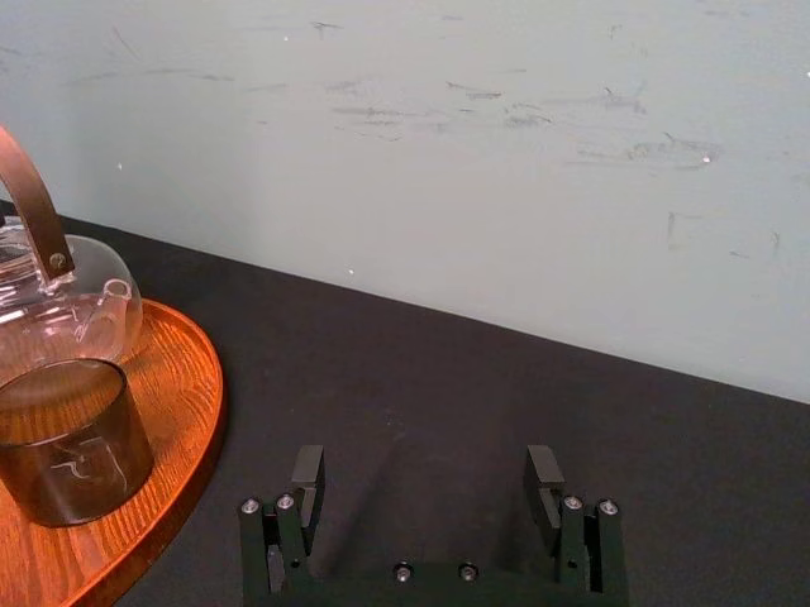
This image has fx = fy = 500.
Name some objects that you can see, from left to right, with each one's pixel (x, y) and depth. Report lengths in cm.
clear glass teapot: [62, 297]; 30.8 cm
round wooden tray: [174, 371]; 36.0 cm

